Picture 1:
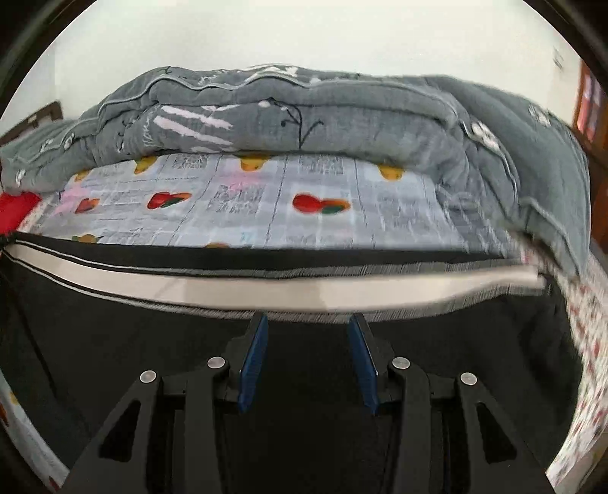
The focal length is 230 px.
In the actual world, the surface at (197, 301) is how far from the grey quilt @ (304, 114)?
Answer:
315 millimetres
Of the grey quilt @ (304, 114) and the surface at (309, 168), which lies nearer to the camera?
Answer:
the grey quilt @ (304, 114)
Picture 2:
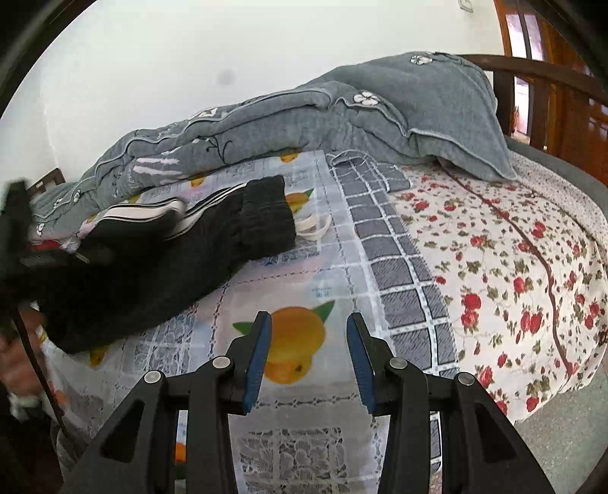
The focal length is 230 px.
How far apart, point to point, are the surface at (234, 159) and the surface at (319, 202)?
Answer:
317 millimetres
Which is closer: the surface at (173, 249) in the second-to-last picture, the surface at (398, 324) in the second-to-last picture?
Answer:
the surface at (398, 324) in the second-to-last picture
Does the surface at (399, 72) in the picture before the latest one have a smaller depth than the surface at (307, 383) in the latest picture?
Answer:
no
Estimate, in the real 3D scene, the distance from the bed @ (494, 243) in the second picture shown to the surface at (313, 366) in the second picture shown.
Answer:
236 millimetres
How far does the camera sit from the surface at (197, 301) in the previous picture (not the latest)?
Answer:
183 millimetres
